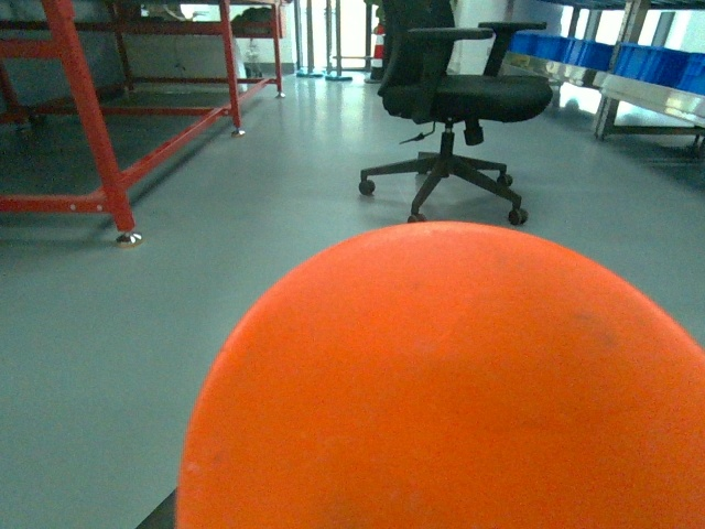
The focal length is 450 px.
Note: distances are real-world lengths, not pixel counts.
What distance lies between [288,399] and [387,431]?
19 millimetres

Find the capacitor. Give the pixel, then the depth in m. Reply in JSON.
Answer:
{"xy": [463, 386], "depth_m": 0.081}

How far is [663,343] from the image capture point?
0.09 metres

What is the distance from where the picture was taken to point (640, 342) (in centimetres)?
8.6

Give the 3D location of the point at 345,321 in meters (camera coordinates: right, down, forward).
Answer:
(-0.003, 0.009, 0.089)

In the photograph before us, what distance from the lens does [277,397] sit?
82 millimetres

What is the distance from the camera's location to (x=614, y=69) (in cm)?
230.2

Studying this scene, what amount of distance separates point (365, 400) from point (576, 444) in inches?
1.47

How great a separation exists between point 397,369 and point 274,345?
24mm

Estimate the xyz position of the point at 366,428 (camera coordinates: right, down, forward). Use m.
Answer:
(0.001, 0.027, 0.079)

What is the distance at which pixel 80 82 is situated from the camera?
1.13m

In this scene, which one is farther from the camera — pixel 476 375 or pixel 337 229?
pixel 337 229

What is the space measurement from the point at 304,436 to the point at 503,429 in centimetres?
3.5

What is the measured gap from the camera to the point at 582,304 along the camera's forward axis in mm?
91

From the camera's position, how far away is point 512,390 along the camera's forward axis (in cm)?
8.1

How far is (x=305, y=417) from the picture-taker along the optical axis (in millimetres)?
80

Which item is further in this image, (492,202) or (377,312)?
(492,202)
